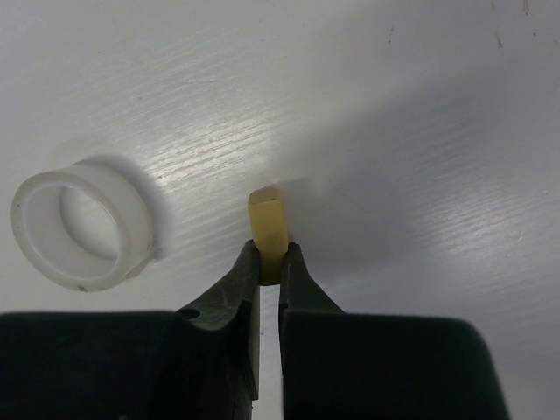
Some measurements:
Question: Give me the depth of pixel (x=254, y=261). A rough figure will do.
Answer: 12 centimetres

Question: Relative to pixel (x=31, y=374), how far back does pixel (x=398, y=298) sit? A rough figure will do.
Answer: 12 centimetres

Question: What is the depth value of pixel (x=495, y=261)? A rough figure will do.
Answer: 15 centimetres

Question: Where along the depth axis is pixel (x=228, y=211), counting from the camera? A rough figure will do.
Answer: 15 centimetres

Question: Checking: how far is pixel (x=456, y=263) from my camera right now? A rough figure will do.
Answer: 15 centimetres

